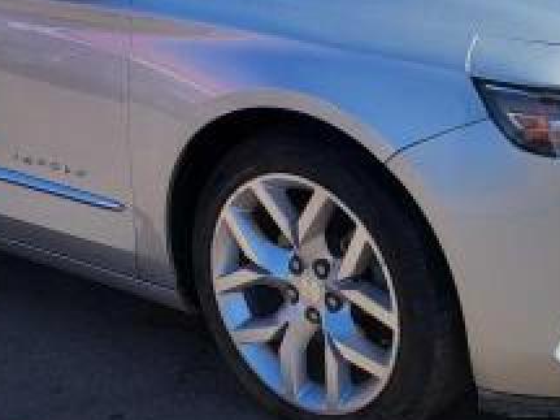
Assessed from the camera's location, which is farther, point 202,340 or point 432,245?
point 202,340

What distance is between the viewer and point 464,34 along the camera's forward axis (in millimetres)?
3146

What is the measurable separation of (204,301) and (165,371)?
1.46ft

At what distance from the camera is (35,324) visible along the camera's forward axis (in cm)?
457

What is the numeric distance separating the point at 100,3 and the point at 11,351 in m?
1.17

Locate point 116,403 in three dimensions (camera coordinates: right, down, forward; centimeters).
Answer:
(-44, 52, 396)

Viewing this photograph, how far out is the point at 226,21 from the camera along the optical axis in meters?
3.52

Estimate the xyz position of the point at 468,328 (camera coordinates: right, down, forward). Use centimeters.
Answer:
(41, 26, 319)

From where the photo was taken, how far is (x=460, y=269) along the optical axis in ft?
10.3

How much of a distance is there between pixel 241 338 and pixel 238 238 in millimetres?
275

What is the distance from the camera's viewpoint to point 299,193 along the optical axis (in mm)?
3506

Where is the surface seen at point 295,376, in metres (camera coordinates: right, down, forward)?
(0.04, 0.41, 3.63)

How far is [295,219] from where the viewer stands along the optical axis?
350 cm

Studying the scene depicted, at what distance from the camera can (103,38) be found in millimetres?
3787

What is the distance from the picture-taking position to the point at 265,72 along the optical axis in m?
3.39

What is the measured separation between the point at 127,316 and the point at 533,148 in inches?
75.4

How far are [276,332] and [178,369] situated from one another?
0.58 m

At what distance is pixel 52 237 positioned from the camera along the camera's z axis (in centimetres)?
411

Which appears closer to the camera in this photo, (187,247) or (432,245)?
(432,245)

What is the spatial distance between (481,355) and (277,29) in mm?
900
